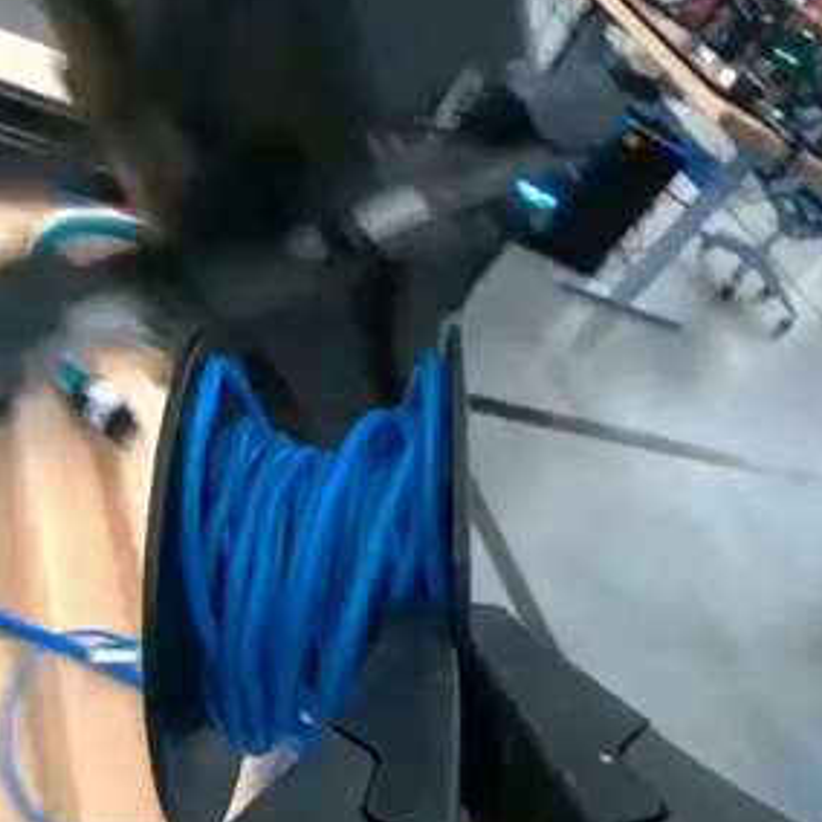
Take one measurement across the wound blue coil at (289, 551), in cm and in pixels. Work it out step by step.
Real size ~ 3.1 cm
Endpoints: (178, 551), (447, 551)
Size in pixels = 447 - 178 = 269 px
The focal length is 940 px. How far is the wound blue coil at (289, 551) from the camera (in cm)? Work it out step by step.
Distance = focal length * real size / size in pixels = 940 * 3.1 / 269 = 10.8 cm
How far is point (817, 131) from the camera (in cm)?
317.8
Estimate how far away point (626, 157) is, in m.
3.107
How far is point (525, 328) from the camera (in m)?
2.840
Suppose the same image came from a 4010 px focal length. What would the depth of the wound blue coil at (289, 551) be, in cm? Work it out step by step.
Distance = focal length * real size / size in pixels = 4010 * 3.1 / 269 = 46.2 cm
